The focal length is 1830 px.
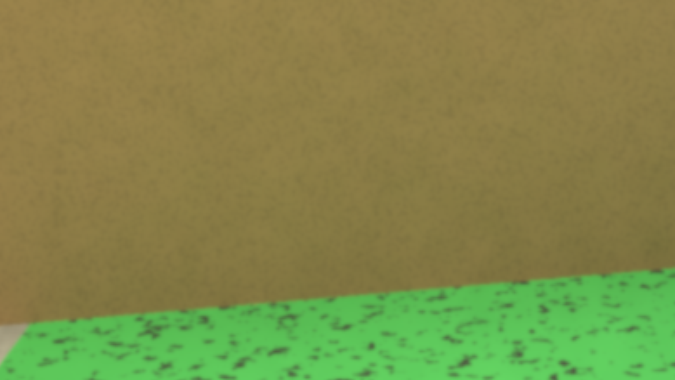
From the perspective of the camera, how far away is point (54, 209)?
0.397 m

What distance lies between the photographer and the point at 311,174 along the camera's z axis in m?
0.401

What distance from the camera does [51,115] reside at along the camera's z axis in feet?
1.287

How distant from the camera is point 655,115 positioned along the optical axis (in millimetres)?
405

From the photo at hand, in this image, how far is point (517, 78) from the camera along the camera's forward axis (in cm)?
40.0
